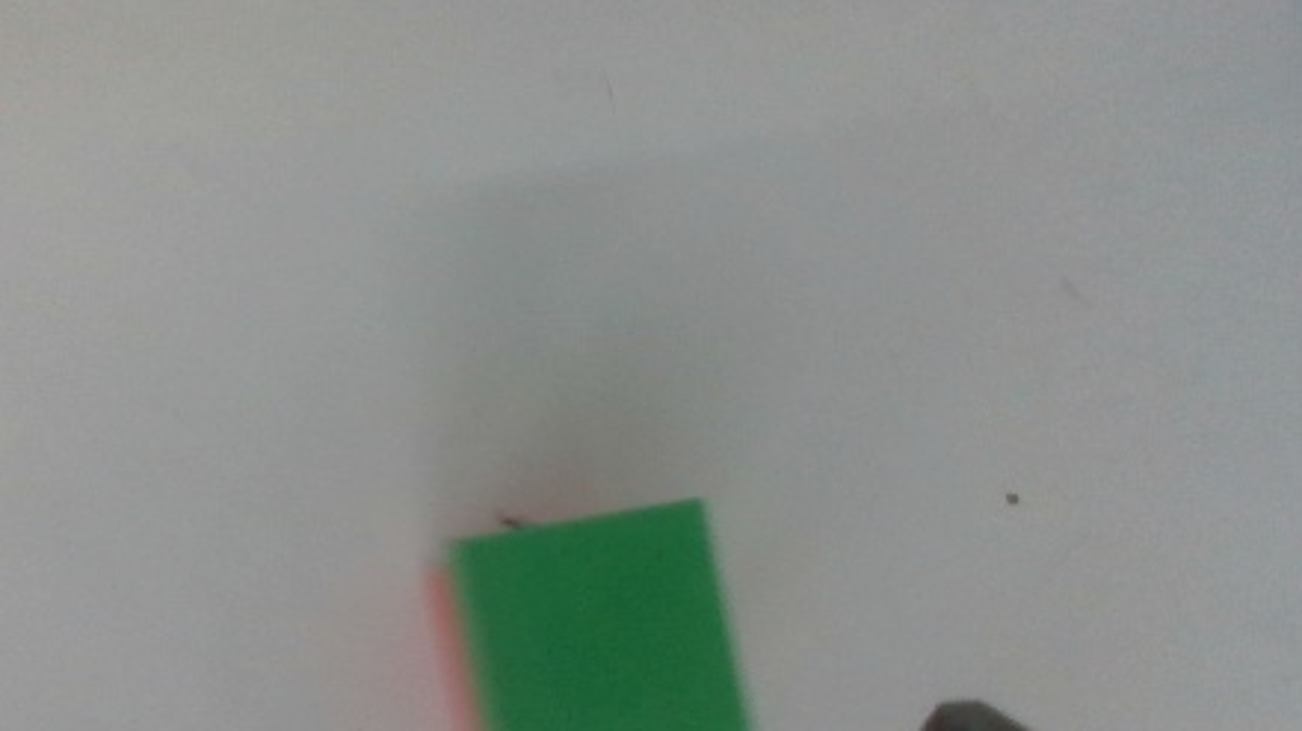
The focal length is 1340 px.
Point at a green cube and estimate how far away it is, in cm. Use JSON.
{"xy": [599, 646], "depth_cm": 23.3}
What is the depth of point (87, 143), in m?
0.345
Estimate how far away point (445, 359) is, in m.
0.347
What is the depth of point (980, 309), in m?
0.359
